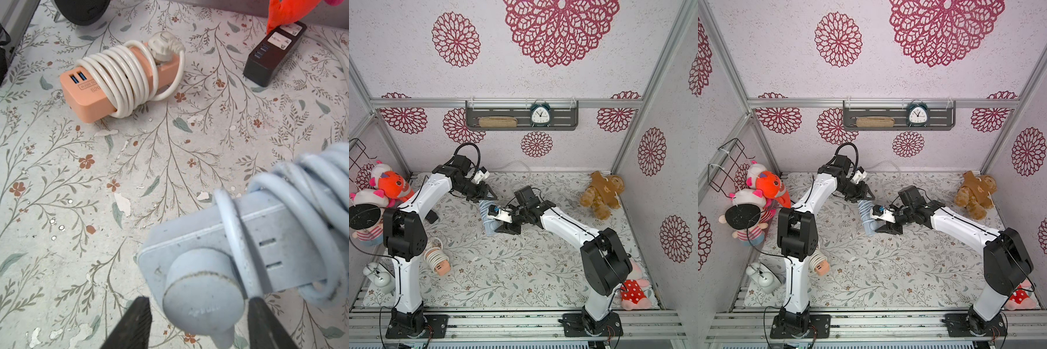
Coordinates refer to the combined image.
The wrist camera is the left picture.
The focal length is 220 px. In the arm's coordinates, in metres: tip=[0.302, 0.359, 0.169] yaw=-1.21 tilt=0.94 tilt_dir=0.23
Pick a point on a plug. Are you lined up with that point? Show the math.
Plug: at (203, 292)
Spot straight below the gripper: (200, 311)
Gap right in the picture ≈ 0.000 m
Gap up in the picture ≈ 0.006 m
Picture right, in the arm's axes = (cos(yaw), sin(yaw)) = (cos(-1.21), sin(-1.21)) = (0.353, -0.936)
Picture up, in the arm's axes = (-sin(yaw), cos(yaw)) = (0.936, 0.353)
Move = gap right × picture right + gap up × picture up = 0.000 × (0.353, -0.936) + 0.006 × (0.936, 0.353) = (0.006, 0.002) m
Target = tip + move = (0.302, 0.359) + (0.006, 0.002) = (0.308, 0.361) m
Length of the move = √(0.006² + 0.002²) = 0.006 m
Lined up (within 0.02 m)? 0.006 < 0.02, so yes
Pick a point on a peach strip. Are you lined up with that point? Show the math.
Peach strip: at (88, 93)
Spot straight below the gripper: (200, 311)
Gap right in the picture ≈ -0.116 m
Gap up in the picture ≈ 0.205 m
Picture right, in the arm's axes = (cos(yaw), sin(yaw)) = (cos(-1.21), sin(-1.21)) = (0.353, -0.936)
Picture up, in the arm's axes = (-sin(yaw), cos(yaw)) = (0.936, 0.353)
Move = gap right × picture right + gap up × picture up = -0.116 × (0.353, -0.936) + 0.205 × (0.936, 0.353) = (0.151, 0.181) m
Target = tip + move = (0.302, 0.359) + (0.151, 0.181) = (0.453, 0.540) m
Length of the move = √(0.151² + 0.181²) = 0.236 m
Lined up (within 0.02 m)? 0.236 ≥ 0.02, so no
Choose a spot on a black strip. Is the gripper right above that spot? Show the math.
Black strip: at (270, 59)
Spot straight below the gripper: (200, 311)
Gap right in the picture ≈ 0.135 m
Gap up in the picture ≈ 0.341 m
Picture right, in the arm's axes = (cos(yaw), sin(yaw)) = (cos(-1.21), sin(-1.21)) = (0.353, -0.936)
Picture up, in the arm's axes = (-sin(yaw), cos(yaw)) = (0.936, 0.353)
Move = gap right × picture right + gap up × picture up = 0.135 × (0.353, -0.936) + 0.341 × (0.936, 0.353) = (0.367, -0.006) m
Target = tip + move = (0.302, 0.359) + (0.367, -0.006) = (0.669, 0.353) m
Length of the move = √(0.367² + (-0.006)²) = 0.367 m
Lined up (within 0.02 m)? 0.367 ≥ 0.02, so no
